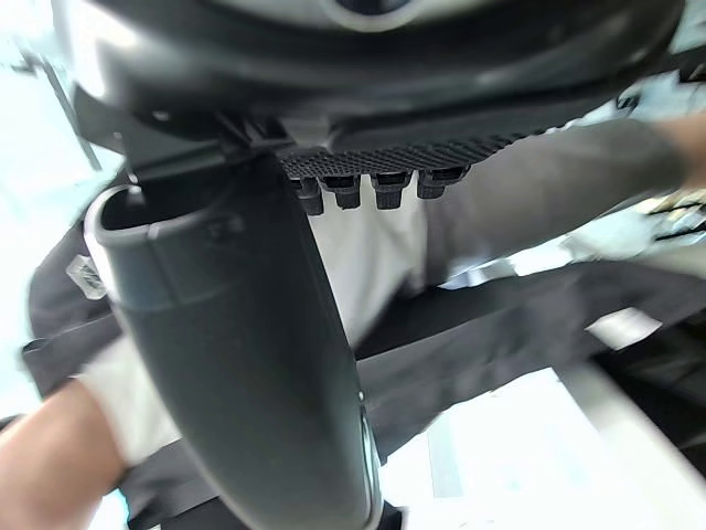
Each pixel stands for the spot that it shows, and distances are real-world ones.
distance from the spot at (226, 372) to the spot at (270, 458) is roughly 0.021 m
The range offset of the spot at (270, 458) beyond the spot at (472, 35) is 0.020 m.
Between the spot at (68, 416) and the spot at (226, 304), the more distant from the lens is the spot at (68, 416).
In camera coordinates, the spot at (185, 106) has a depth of 0.048 m.
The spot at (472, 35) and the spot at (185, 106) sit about 0.040 m from each other.
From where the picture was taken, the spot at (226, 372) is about 0.053 m away.
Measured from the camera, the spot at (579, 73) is 0.047 m away.
